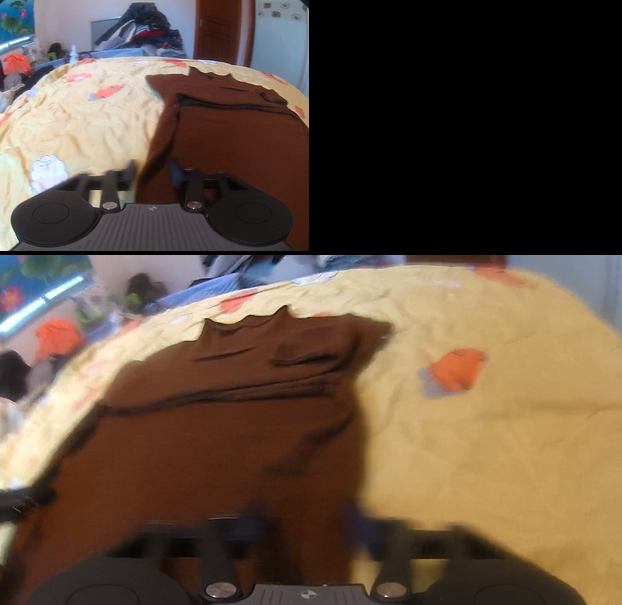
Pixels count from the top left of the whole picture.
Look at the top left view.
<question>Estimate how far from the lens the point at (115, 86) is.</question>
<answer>14.3 inches</answer>
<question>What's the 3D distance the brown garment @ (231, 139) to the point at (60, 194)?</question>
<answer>8.1 inches</answer>
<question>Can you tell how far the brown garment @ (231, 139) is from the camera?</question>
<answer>7.4 inches</answer>
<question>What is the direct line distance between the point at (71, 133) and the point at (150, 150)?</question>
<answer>5.4 inches</answer>
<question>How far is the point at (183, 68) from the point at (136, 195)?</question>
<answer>19.8 inches</answer>
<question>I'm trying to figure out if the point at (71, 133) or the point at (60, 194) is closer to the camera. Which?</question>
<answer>the point at (60, 194)</answer>
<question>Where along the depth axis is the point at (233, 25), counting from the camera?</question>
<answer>74.4 inches</answer>
